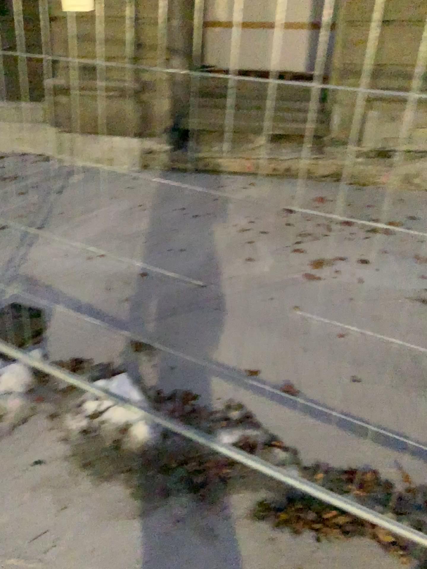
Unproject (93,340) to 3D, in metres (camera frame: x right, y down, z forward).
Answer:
(-0.67, 0.35, 2.66)

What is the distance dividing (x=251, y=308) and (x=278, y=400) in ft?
3.04

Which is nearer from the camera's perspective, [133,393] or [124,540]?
[124,540]

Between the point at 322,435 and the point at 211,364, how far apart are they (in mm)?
697

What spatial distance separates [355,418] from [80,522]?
1261mm

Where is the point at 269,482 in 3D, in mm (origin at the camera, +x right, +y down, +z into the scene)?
(215, 776, 1787)

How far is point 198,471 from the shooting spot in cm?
182

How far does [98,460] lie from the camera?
6.02ft

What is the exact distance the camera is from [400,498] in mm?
1762

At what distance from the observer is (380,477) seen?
1850 mm

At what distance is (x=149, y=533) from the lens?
1575mm

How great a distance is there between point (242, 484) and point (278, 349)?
1.02 m

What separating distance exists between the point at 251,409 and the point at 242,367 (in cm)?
34

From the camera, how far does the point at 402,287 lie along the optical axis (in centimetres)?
349

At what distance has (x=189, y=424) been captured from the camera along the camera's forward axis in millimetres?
2012

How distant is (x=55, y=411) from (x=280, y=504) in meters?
1.04

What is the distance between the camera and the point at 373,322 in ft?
9.90

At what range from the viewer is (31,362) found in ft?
6.97

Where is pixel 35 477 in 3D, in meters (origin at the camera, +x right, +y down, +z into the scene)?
(-0.66, 0.75, 1.75)
